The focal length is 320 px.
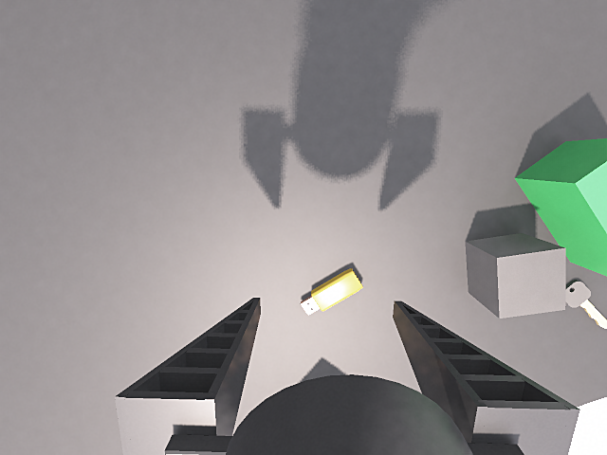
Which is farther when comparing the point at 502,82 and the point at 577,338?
the point at 577,338

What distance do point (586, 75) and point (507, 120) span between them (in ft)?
0.195

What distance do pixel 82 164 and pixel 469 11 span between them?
30.1 cm

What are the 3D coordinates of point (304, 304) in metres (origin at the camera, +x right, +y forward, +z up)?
(0.001, 0.257, -0.062)

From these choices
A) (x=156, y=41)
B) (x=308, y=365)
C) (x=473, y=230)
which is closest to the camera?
(x=156, y=41)

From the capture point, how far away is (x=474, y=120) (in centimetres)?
23.3

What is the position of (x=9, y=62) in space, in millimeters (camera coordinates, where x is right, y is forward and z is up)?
(-213, 231, 120)

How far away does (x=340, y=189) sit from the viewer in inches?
9.64

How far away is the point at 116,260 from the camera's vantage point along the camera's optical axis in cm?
26.0

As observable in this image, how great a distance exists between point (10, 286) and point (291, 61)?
0.293 metres

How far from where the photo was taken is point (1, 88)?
0.770 feet

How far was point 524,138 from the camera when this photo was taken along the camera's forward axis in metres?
0.235

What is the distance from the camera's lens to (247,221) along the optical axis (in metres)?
0.252

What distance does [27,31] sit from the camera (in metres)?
0.227

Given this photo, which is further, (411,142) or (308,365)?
(308,365)

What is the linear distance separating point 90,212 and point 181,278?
0.087m

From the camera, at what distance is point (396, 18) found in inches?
8.67
